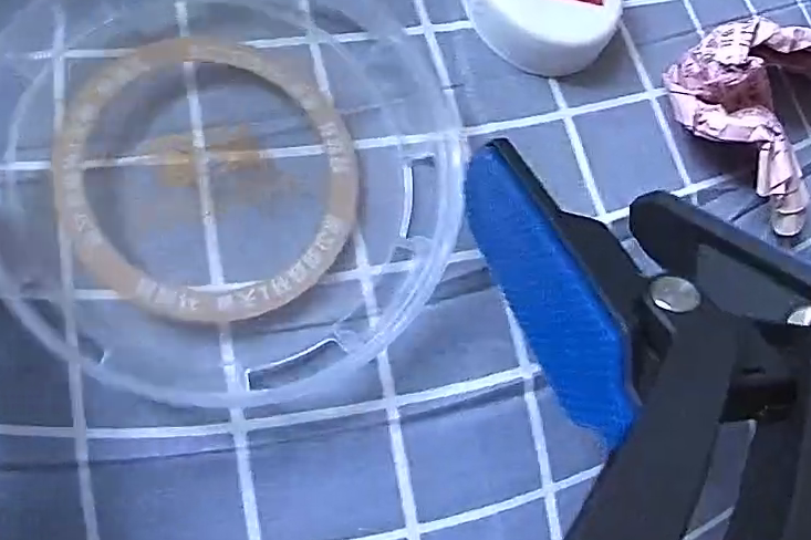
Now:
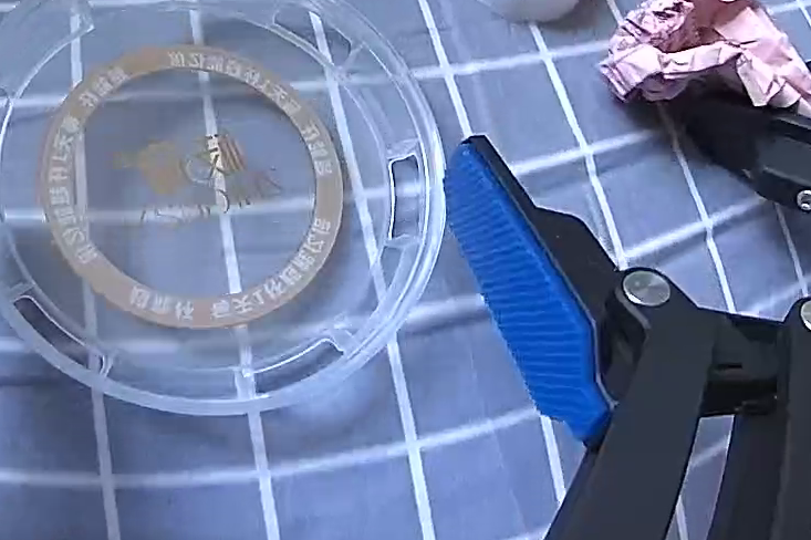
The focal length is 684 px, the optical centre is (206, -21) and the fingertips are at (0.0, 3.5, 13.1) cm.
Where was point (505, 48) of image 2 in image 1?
[522, 105]
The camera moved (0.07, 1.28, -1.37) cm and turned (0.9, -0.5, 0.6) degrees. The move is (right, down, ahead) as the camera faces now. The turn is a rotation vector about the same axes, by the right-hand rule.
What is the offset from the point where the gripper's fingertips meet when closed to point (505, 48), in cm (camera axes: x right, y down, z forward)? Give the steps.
Same point in image 1: (522, 105)
Lens distortion: too large to triangulate
Estimated depth ≈ 14.7 cm
Right of the camera ≈ 6.9 cm
Down from the camera ≈ 1.6 cm
From the fingertips = (right, down, depth) − fingertips = (6.9, 1.6, 14.7) − (0.0, 3.5, 13.1) = (6.9, -1.9, 1.6) cm
Would the fingertips close on that exact spot? no
